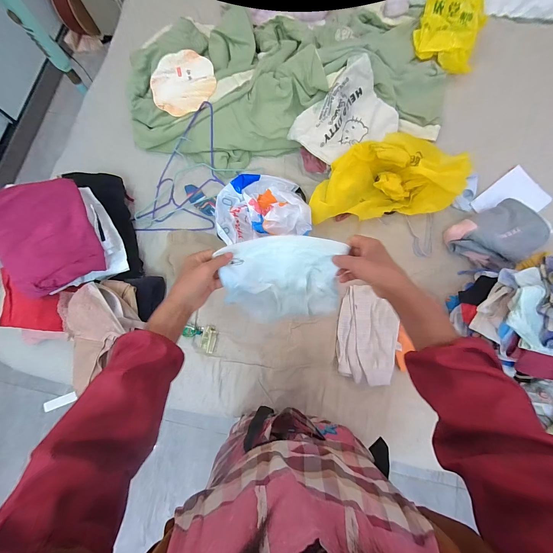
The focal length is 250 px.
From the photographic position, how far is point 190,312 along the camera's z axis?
40.0 cm

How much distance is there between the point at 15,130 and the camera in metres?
1.618

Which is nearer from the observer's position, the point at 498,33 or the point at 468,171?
the point at 468,171

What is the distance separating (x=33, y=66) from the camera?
1.594 m

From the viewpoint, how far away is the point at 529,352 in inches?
20.55

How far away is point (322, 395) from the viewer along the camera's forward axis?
26.32 inches

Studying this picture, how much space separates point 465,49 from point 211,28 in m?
0.878

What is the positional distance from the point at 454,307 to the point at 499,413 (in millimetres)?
517

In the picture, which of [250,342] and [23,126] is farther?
[23,126]

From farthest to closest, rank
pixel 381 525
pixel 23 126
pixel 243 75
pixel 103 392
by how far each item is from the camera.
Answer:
1. pixel 23 126
2. pixel 243 75
3. pixel 103 392
4. pixel 381 525

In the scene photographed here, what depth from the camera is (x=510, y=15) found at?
3.103 ft

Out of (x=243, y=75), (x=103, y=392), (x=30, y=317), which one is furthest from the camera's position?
(x=243, y=75)

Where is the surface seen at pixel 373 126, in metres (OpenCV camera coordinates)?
(0.311, -0.480, 0.802)

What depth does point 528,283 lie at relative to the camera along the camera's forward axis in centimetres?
49.3

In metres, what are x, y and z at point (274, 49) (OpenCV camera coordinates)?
(-0.006, -0.744, 0.821)

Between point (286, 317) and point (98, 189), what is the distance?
69.1cm

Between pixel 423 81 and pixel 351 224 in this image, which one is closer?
pixel 351 224

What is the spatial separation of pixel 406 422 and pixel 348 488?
0.511 meters

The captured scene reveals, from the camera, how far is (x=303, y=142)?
0.734 metres

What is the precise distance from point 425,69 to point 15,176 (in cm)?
230.6

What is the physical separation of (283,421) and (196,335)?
357mm

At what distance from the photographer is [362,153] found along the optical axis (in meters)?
0.701

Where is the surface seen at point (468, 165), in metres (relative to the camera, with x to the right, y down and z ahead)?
(0.492, -0.284, 0.644)
